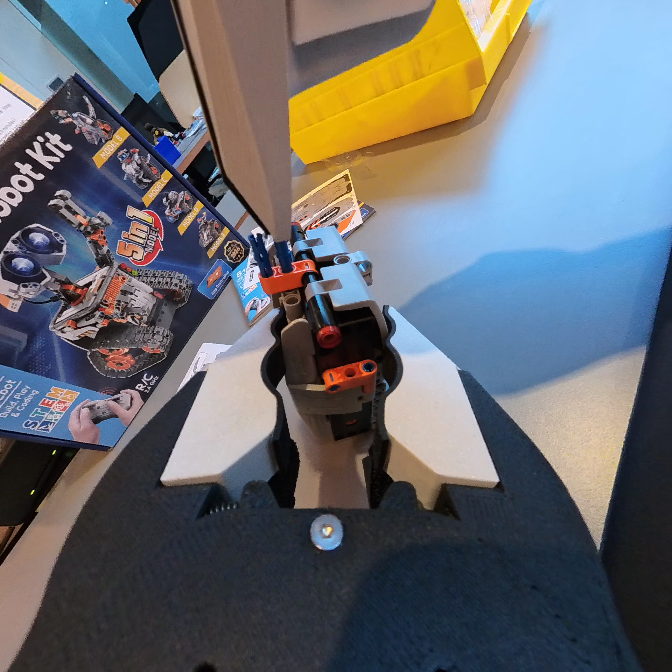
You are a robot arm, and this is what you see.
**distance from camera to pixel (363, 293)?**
Looking through the camera, pixel (363, 293) is about 0.10 m away.

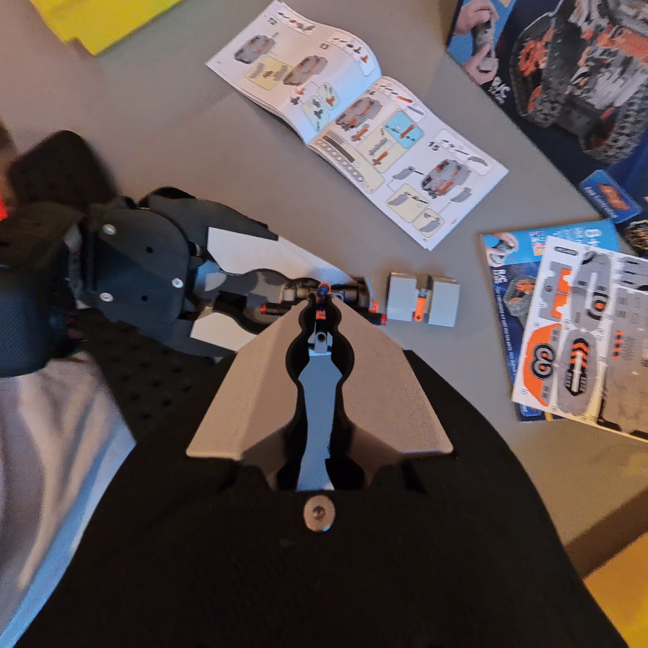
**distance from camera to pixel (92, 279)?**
Looking through the camera, pixel (92, 279) is about 0.16 m away.

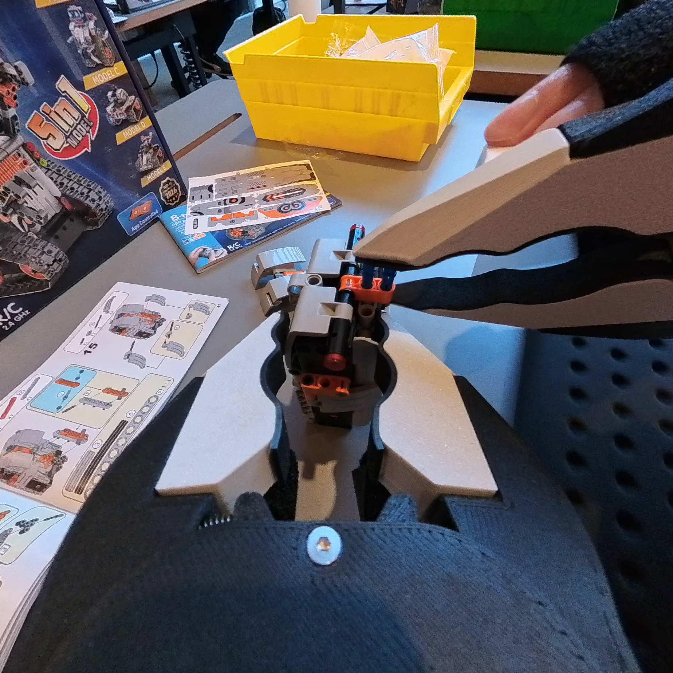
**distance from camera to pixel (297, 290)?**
Looking through the camera, pixel (297, 290) is about 0.13 m away.

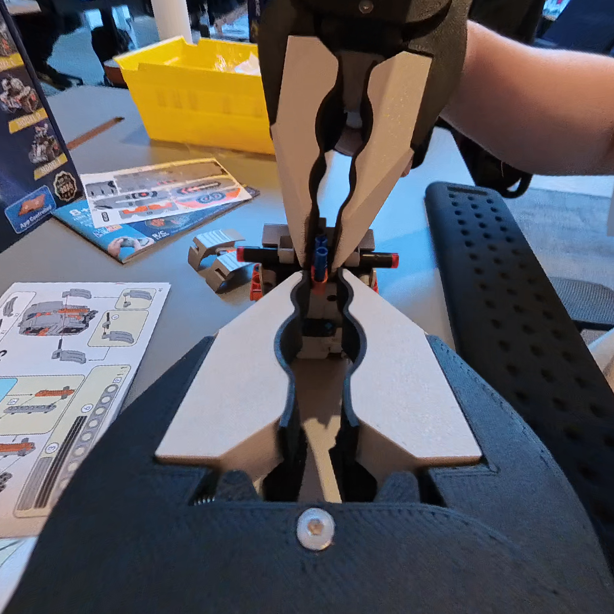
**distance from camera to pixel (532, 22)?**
Looking through the camera, pixel (532, 22) is about 0.78 m away.

